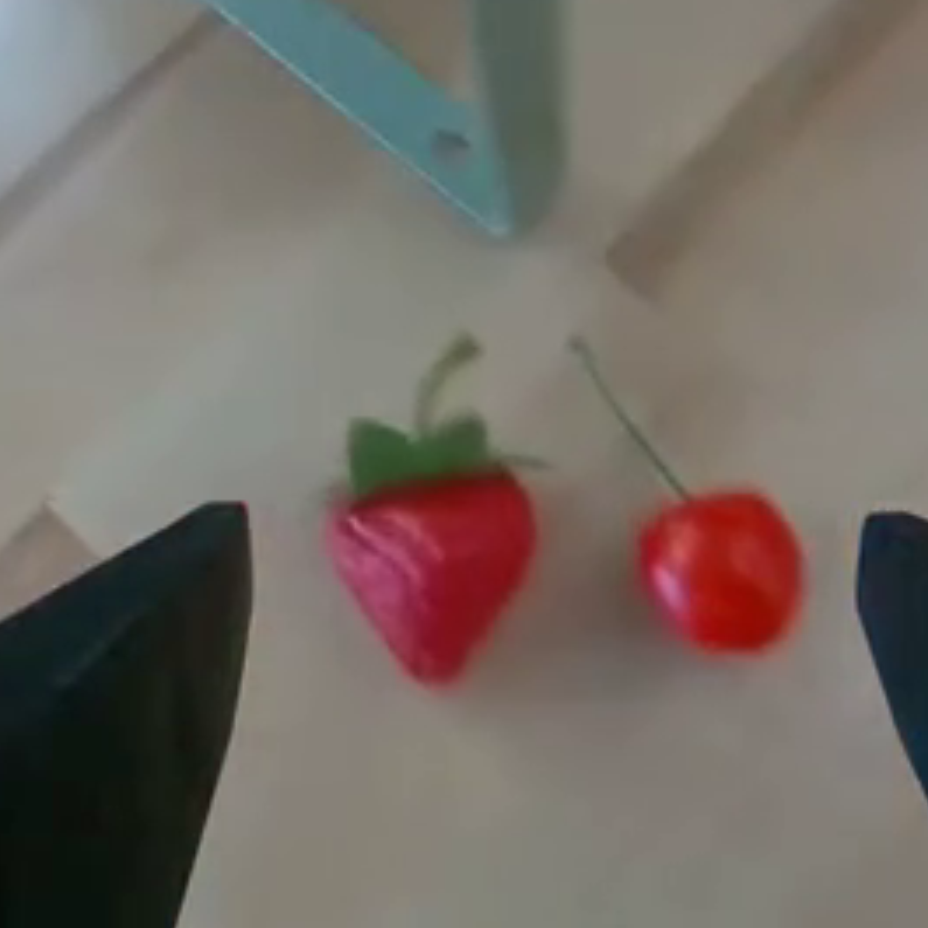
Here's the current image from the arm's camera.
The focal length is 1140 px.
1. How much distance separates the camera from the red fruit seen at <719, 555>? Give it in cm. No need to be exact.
17cm.
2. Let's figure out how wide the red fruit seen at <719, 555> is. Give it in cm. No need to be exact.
2cm.
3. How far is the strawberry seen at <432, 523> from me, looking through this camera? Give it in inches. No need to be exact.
6in.
